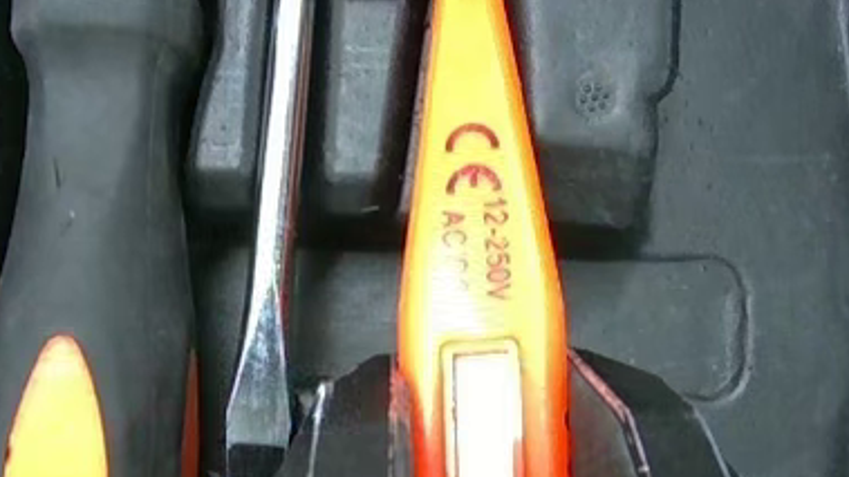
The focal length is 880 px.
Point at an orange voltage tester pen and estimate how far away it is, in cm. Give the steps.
Location: (482, 238)
Endpoints: (396, 339), (564, 330)
Apparent size = √((564 − 396)² + (339 − 330)²) = 168 px
Real size ≈ 1.7 cm
Distance from the camera = focal length × real size / apparent size = 880 × 1.7 / 168 = 8.9 cm
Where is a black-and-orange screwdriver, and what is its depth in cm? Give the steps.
Location: (77, 440)
Endpoints: (3, 270), (188, 276)
Apparent size = √((188 − 3)² + (276 − 270)²) = 185 px
Real size ≈ 1.9 cm
Distance from the camera = focal length × real size / apparent size = 880 × 1.9 / 185 = 9.0 cm
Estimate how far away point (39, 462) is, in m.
0.087
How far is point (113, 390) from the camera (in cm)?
8.9
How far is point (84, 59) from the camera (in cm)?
9.5
